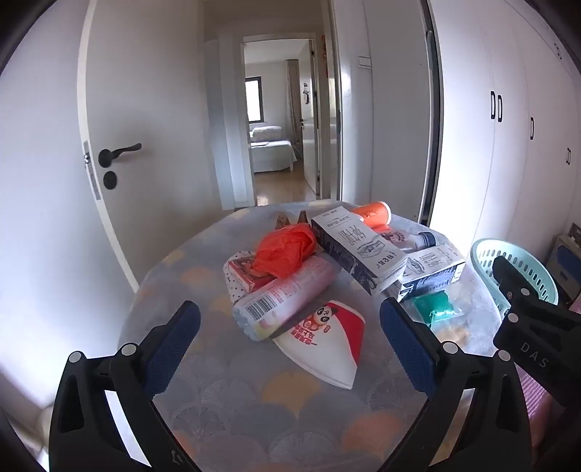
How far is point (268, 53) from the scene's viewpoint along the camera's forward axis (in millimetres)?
3297

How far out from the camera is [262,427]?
0.484 ft

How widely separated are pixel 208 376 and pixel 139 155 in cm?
70.5

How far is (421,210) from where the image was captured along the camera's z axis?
0.758 m

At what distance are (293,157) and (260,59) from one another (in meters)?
2.563

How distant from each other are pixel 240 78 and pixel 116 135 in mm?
2135

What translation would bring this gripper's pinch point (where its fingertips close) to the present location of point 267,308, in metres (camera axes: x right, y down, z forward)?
(-0.024, 0.037, 0.094)

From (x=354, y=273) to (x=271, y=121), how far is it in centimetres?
536.5

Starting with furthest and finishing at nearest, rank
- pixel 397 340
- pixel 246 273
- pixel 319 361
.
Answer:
pixel 246 273, pixel 319 361, pixel 397 340

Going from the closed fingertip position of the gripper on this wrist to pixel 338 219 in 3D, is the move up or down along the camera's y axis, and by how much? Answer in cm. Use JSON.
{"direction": "up", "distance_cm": 6.2}

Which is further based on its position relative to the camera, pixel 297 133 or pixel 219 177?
pixel 297 133

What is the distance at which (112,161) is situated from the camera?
1.491ft

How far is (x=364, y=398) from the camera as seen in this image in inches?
6.47

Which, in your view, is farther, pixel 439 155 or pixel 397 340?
pixel 439 155

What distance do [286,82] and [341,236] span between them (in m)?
5.434

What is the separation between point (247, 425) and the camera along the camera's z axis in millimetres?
149

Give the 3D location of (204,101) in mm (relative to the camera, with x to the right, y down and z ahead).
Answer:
(-505, -807, 1053)

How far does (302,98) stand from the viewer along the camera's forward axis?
2695 millimetres

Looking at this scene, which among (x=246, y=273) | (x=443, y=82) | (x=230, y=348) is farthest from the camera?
(x=443, y=82)

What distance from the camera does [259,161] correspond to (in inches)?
144.54

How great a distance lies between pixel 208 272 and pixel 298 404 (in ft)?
0.811

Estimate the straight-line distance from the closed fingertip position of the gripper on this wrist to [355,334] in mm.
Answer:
111

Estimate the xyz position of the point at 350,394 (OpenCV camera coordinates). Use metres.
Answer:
(0.057, 0.148, 0.171)

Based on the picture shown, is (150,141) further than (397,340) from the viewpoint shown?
Yes

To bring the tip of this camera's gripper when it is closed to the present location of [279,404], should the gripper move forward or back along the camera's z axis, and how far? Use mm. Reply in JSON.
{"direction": "forward", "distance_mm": 38}

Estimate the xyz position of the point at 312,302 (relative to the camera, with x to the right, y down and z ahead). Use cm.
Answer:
(2.9, 8.1, 28.0)

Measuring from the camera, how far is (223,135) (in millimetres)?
2170
